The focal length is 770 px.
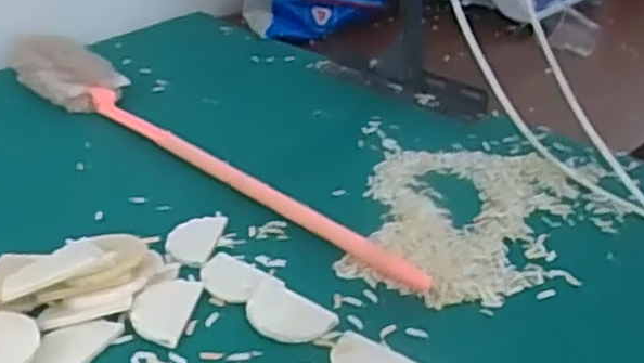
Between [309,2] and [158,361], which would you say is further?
[309,2]

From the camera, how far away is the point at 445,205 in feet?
2.307

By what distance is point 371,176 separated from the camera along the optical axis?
2.471ft

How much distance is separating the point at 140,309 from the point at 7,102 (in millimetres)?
450

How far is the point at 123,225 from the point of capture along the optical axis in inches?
27.16

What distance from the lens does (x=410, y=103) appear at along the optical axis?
912 millimetres

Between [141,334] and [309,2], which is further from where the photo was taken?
[309,2]

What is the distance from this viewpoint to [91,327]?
55.1 cm

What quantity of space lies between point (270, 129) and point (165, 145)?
4.72 inches

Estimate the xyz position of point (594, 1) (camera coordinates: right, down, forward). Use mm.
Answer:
(465, -307, 1325)

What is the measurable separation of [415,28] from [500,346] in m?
0.433

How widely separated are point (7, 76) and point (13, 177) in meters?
0.255

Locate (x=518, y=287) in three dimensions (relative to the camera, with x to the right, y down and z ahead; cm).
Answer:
(15.3, 8.2, 60.0)

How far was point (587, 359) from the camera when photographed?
53.7 cm

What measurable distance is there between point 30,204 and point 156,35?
0.457 meters

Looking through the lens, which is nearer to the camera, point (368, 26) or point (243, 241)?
point (243, 241)

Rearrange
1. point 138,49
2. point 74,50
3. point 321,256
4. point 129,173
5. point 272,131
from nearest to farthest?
1. point 321,256
2. point 129,173
3. point 272,131
4. point 74,50
5. point 138,49

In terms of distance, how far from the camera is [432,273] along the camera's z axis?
1.977 feet

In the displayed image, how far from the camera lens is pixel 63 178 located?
75.8cm

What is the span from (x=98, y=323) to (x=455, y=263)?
0.277 m

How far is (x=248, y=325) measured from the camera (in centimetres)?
56.4

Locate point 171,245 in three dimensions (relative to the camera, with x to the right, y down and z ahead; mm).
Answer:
(-126, 54, 649)

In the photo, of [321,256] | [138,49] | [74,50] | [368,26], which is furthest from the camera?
[368,26]
